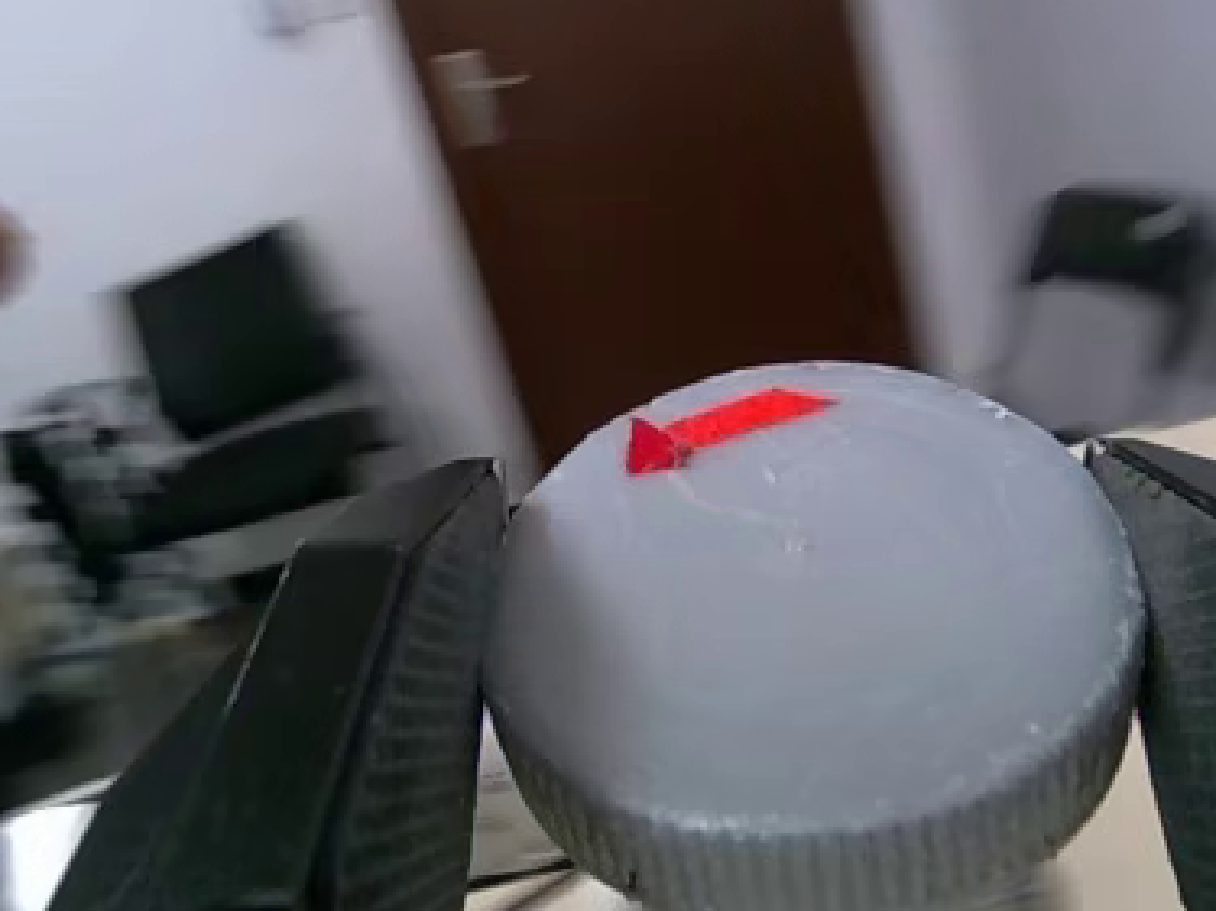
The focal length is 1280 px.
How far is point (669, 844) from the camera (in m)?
0.079
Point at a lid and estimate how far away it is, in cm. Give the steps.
Pixel: (815, 633)
Edges: (491, 650), (1143, 650)
Span in pixels = 1143 - 491 = 652 px
True span ~ 4.5 cm
Distance = focal length * true span / span in pixels = 1280 * 4.5 / 652 = 8.8 cm
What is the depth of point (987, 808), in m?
0.077
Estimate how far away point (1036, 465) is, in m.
0.100
